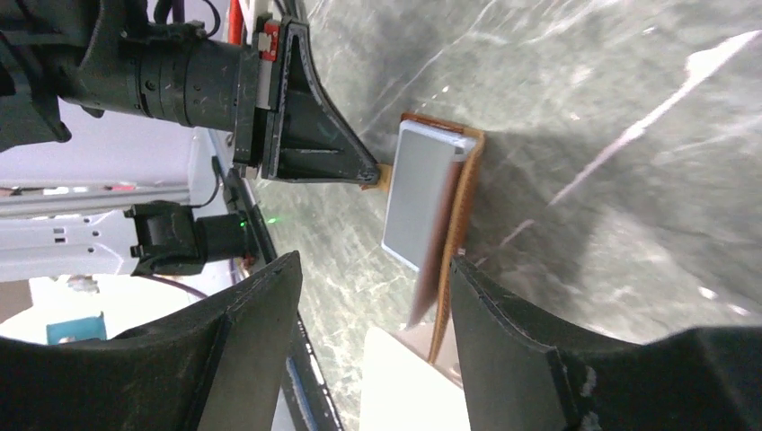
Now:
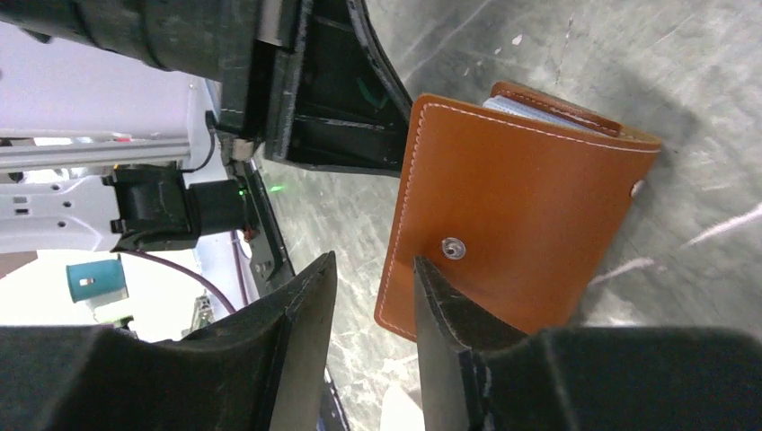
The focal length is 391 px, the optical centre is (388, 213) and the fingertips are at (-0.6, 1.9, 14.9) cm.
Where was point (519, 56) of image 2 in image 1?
[447, 99]
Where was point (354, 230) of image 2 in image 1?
[341, 240]
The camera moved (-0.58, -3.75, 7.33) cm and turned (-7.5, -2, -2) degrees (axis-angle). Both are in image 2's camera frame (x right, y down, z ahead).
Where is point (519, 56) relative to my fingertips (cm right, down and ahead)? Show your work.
In image 1: (447, 99)
Lens distortion: small
Without the rotation = (447, 99) rotated by (7.5, 2, 2) degrees = (469, 43)
Parallax in x = 469 - 519 = -50 px
Pixels from centre = 469 - 388 = 81 px
Depth = (focal length * move right - pixels from centre * move ahead) / parallax = (391 * (-0.58) - 81 * 7.33) / (-50) = (-226.78 - 593.73) / (-50) = -820.51 / (-50) = 16.4 cm
Right of the camera ~ 5.6 cm
Down from the camera ~ -6.7 cm
From the fingertips = (right, down, depth) - fingertips = (5.6, -6.7, 16.4) - (-0.6, 1.9, 14.9) = (6.2, -8.6, 1.5) cm
Between the fingers? no
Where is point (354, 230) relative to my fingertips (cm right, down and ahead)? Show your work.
In image 1: (341, 240)
Lens distortion: small
Without the rotation = (341, 240) rotated by (7.5, 2, 2) degrees = (355, 187)
Parallax in y = 187 - 230 = -43 px
Pixels from centre = 187 - 213 = -26 px
Depth = (focal length * move down - pixels from centre * move ahead) / parallax = (391 * (-3.75) - (-26) * 7.33) / (-43) = (-1466.25 - (-190.58)) / (-43) = -1275.67 / (-43) = 29.7 cm
Right of the camera = (x - centre x) * depth / focal length = (354 - 388) * 29.7 / 391 = -2.6 cm
Down from the camera = (y - centre y) * depth / focal length = (230 - 213) * 29.7 / 391 = 1.3 cm
From the fingertips = (right, down, depth) - fingertips = (-2.6, 1.3, 29.7) - (-0.6, 1.9, 14.9) = (-2.0, -0.6, 14.8) cm
Between the fingers? no
